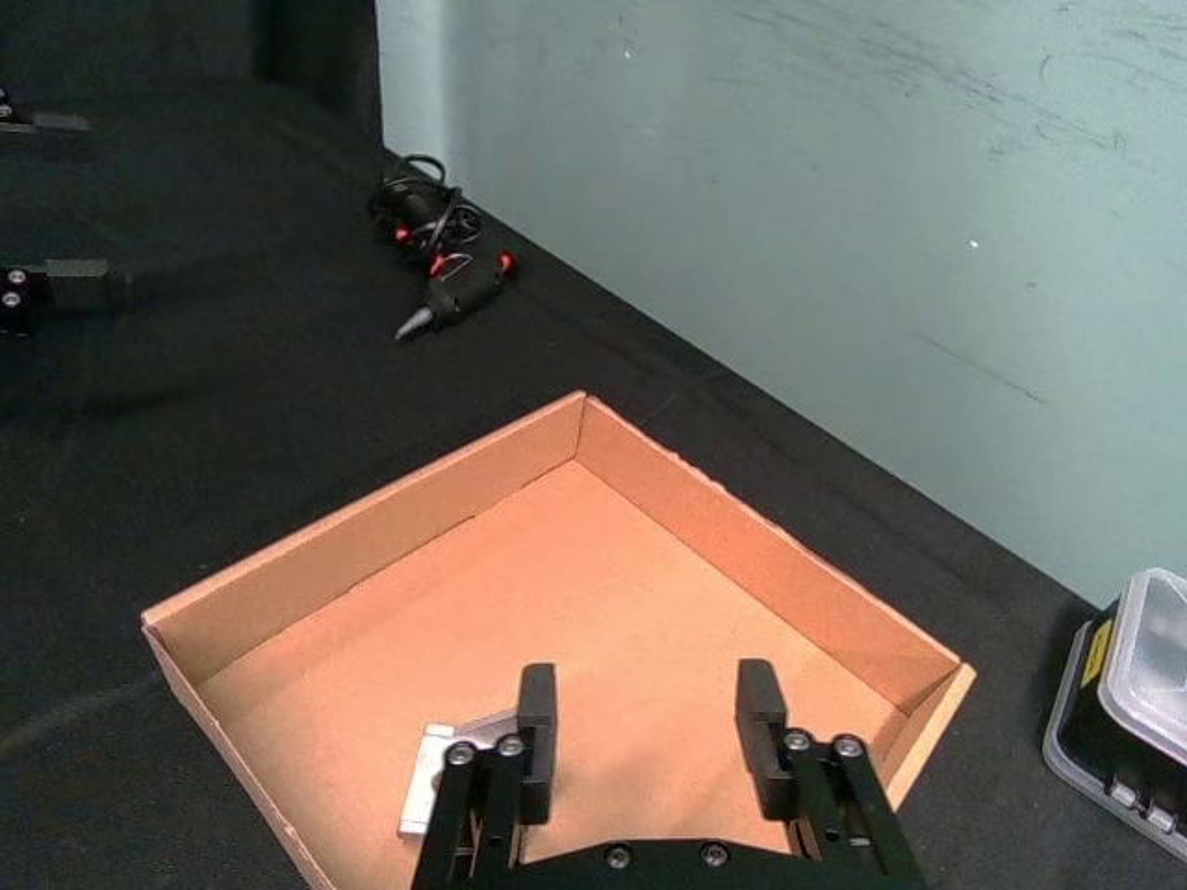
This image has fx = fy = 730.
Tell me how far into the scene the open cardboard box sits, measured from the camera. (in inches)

About 10.3 in

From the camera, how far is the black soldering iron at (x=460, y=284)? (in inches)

About 17.3 in

